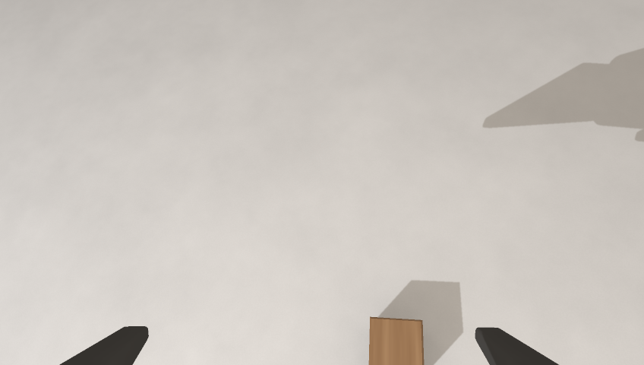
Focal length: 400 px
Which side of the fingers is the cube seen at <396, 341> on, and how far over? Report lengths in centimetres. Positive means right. 4.5
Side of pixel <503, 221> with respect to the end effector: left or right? right
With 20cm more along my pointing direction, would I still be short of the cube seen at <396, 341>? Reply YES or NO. NO
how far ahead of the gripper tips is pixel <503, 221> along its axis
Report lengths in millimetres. 153
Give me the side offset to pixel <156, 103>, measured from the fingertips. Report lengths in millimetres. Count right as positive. -148
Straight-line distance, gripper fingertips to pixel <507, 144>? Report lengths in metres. 0.242
